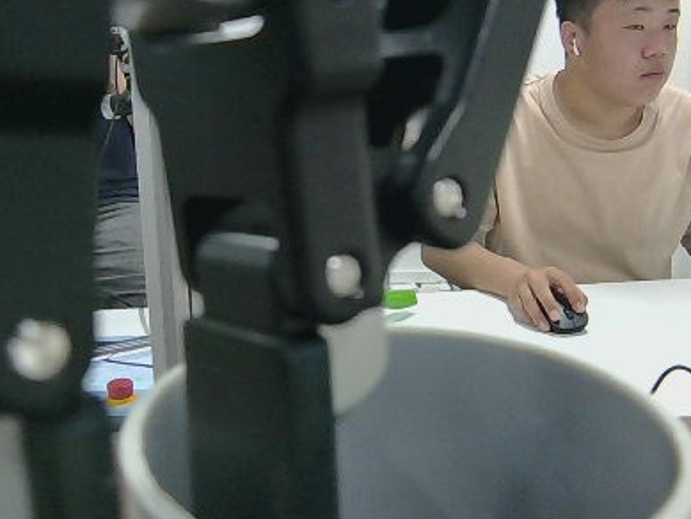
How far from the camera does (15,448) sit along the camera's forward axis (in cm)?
8.5

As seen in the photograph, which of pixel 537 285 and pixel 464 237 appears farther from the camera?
pixel 537 285

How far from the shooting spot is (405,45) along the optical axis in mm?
120

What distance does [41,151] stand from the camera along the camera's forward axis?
79 millimetres

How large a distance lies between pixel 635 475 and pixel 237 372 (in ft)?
0.237

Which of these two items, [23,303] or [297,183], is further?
[297,183]

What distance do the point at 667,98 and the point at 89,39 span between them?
1.537 meters

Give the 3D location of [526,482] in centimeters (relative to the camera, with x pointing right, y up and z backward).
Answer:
(3.5, -4.3, -16.2)

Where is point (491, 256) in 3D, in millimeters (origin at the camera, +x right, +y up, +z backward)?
(239, 5, -1361)

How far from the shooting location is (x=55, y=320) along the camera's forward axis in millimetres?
83

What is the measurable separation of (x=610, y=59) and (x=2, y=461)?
4.566 feet

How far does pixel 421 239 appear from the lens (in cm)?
12.2

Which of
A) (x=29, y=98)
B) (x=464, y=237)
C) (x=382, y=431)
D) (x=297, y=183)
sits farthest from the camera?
(x=382, y=431)

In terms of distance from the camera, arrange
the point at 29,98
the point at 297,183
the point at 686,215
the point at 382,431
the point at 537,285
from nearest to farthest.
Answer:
the point at 29,98, the point at 297,183, the point at 382,431, the point at 537,285, the point at 686,215

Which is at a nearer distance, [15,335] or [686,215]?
[15,335]

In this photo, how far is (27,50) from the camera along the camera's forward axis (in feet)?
0.239

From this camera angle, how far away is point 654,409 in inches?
5.48

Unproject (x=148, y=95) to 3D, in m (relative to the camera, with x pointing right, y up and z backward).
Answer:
(-0.030, 0.025, -0.124)

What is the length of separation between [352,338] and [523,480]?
6.8 centimetres

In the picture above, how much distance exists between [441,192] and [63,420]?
0.197 feet

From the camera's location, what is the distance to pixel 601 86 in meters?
1.394

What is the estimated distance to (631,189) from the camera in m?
1.461
